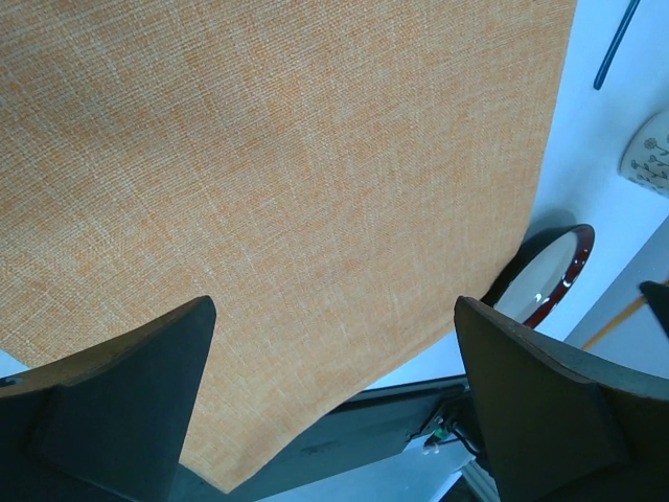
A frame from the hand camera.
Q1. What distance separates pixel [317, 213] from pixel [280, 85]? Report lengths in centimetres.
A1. Close to 8.3 centimetres.

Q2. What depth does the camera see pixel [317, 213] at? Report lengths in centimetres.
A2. It's about 25.6 centimetres away.

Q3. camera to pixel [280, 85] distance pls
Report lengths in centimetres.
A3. It's about 19.7 centimetres away.

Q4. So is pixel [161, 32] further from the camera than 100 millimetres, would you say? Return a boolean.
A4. true

